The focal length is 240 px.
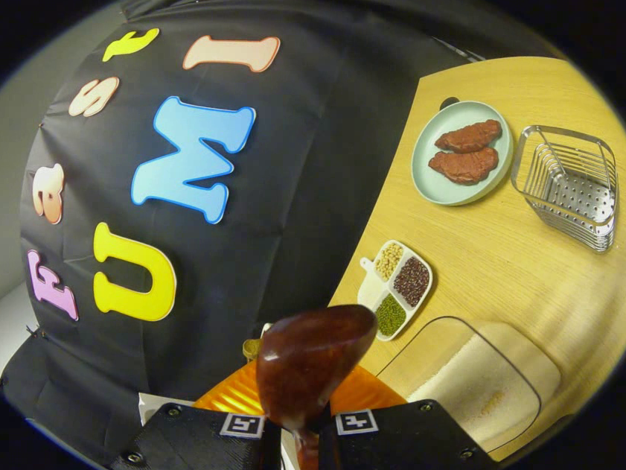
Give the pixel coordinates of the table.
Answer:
[510, 267]

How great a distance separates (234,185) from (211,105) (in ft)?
0.86

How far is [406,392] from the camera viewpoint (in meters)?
0.26

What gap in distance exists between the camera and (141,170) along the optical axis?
50.4 cm

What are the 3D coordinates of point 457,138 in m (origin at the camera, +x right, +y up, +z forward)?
(0.222, 0.169, 0.290)

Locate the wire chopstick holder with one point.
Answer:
(569,188)

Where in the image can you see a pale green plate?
[425,180]

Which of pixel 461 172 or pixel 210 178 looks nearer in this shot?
pixel 461 172

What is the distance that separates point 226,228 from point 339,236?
294 millimetres

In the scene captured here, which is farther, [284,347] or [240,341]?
[240,341]

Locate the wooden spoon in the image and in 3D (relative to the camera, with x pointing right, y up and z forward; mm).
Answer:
[307, 363], at (-1, -38, 55)

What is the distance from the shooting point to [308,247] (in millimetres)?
628

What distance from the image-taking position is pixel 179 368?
2.019 feet

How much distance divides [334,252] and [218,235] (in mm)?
311

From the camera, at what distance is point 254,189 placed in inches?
22.62

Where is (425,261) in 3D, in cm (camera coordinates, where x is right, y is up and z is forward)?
(16.8, -4.3, 32.7)

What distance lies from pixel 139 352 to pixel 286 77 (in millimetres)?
1085

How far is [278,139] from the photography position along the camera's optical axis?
21.75 inches

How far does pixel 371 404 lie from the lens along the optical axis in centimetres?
7.4

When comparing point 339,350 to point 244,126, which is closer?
point 339,350

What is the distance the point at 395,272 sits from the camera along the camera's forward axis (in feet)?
1.25
